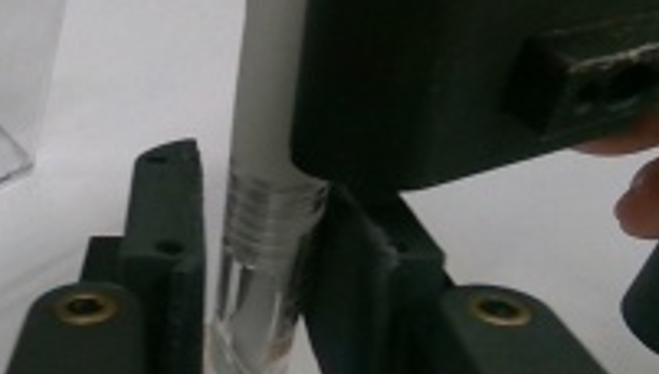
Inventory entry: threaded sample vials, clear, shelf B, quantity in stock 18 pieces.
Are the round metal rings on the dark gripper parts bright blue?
No, they're brass-coloured.

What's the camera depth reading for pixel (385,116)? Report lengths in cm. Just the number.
7.1

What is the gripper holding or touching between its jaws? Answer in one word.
Tube

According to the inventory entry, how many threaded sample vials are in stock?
There are 18 pieces in stock.

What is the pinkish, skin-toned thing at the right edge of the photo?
A person's fingers

